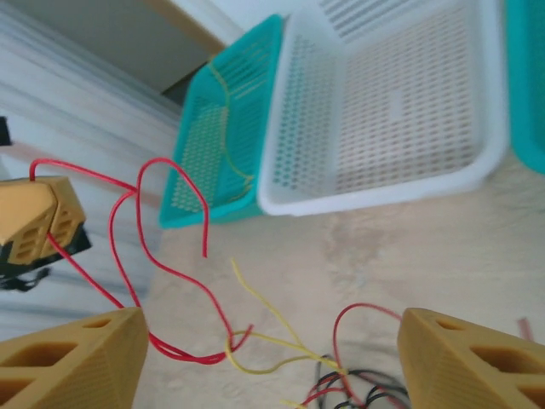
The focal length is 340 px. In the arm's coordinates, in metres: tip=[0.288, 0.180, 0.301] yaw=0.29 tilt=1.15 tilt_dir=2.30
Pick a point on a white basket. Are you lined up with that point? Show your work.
White basket: at (388, 110)
Where the gripper would land if lowered straight down: (515, 367)
Offset right in the image ≈ -0.050 m
Offset up in the image ≈ 0.309 m
Image right, in the arm's axes = (cos(yaw), sin(yaw)) = (cos(0.29), sin(0.29)) = (0.958, 0.286)
Image up, in the arm's axes = (-sin(yaw), cos(yaw)) = (-0.286, 0.958)
Move = offset right × image right + offset up × image up = -0.050 × (0.958, 0.286) + 0.309 × (-0.286, 0.958) = (-0.136, 0.282) m
Goal = tip + move = (0.288, 0.180) + (-0.136, 0.282) = (0.152, 0.462) m
Length of the move = √((-0.136)² + 0.282²) = 0.313 m
Lined up (within 0.02 m)? 0.313 ≥ 0.02, so no
